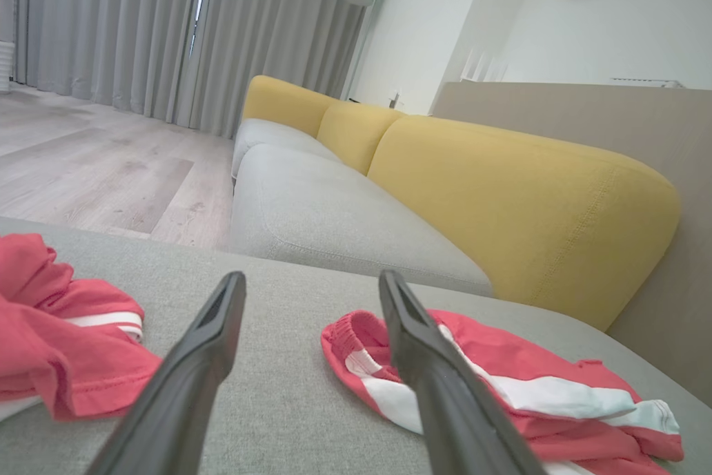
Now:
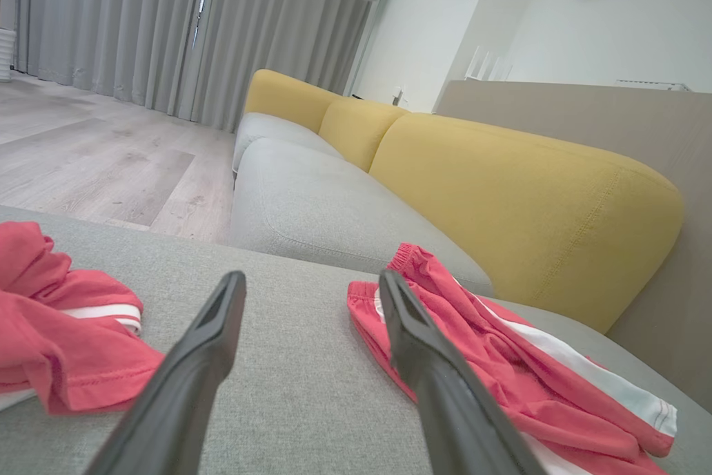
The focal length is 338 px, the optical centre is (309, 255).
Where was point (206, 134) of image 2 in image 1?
[205, 140]
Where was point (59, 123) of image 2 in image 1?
[59, 133]
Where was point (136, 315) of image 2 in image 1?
[137, 323]
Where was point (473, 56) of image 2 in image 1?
[468, 58]
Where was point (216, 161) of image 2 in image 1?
[216, 167]
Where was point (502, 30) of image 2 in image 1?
[496, 31]
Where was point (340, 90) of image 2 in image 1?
[337, 94]
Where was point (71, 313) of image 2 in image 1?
[74, 321]
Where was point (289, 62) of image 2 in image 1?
[286, 67]
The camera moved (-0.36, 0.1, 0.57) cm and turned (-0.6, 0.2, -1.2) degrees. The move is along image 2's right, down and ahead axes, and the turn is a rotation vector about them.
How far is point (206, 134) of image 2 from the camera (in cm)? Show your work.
In image 1: (205, 140)
Lens distortion: small
With the camera's turn undone = (205, 140) rotated by (0.6, -0.2, 1.2) degrees = (206, 134)
Shift in x = 206 − 206 = 0 px, too small to triangulate
Depth ≈ 288.4 cm
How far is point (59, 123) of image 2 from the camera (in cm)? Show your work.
In image 1: (59, 133)
Lens distortion: too large to triangulate
Depth ≈ 186.8 cm
